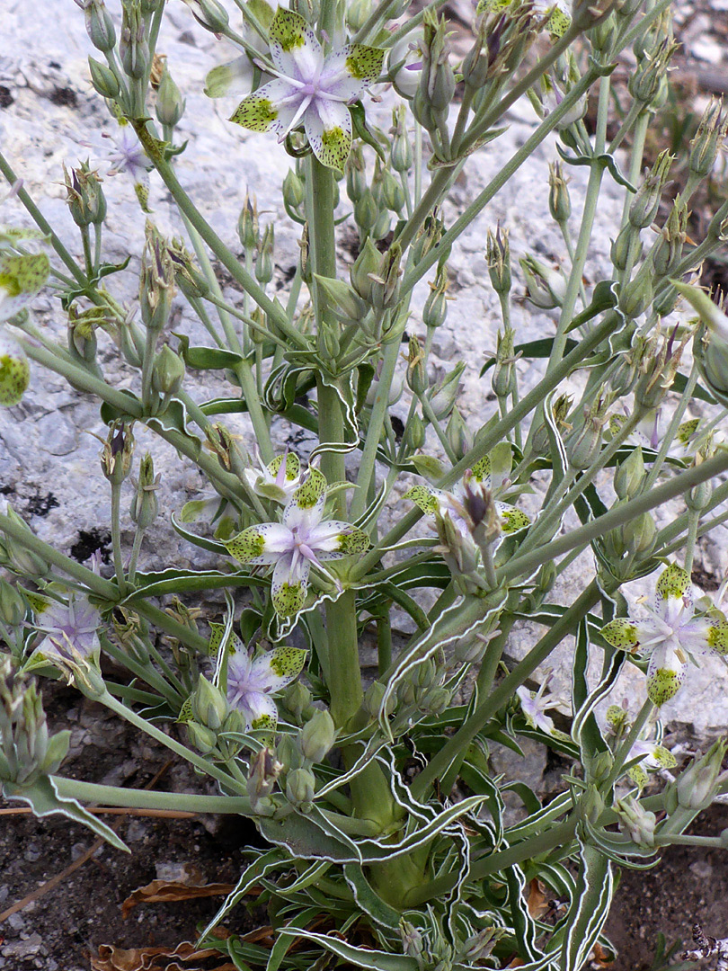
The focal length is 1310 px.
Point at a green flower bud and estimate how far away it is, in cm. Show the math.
Pixel: (155, 280)
Endpoints: (150, 222), (156, 332)
Size in the image = √((156 − 150)² + (332 − 222)²) = 110 px
Real size ≈ 2.1 cm
Distance = focal length × real size / size in the image = 1310 × 2.1 / 110 = 25.0 cm
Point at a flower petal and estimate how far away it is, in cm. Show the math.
Pixel: (329, 132)
Endpoints: (322, 97), (338, 170)
Size in the image = √((338 − 322)² + (170 − 97)²) = 75 px
Real size ≈ 1.5 cm
Distance = focal length × real size / size in the image = 1310 × 1.5 / 75 = 26.2 cm
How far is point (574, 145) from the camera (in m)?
0.32
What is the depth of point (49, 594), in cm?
30.4
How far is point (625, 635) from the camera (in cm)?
27.5
